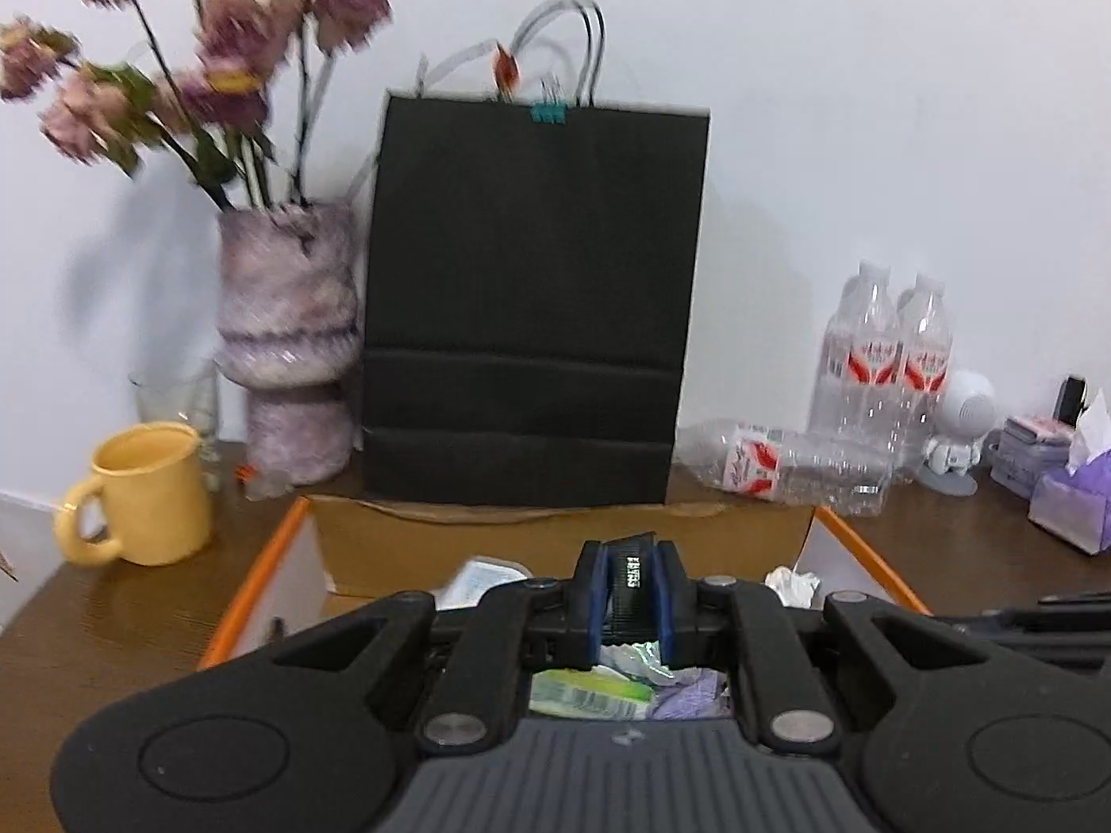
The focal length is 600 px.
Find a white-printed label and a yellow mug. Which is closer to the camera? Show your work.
White-printed label: at (751, 471), depth: about 52.1 cm
Yellow mug: at (148, 485), depth: about 30.2 cm
Depths: 30.2 < 52.1
Closer to the camera: yellow mug
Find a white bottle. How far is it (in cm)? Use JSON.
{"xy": [923, 316], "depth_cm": 55.3}
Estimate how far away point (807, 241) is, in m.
0.56
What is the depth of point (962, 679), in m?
0.06
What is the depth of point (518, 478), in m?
0.47
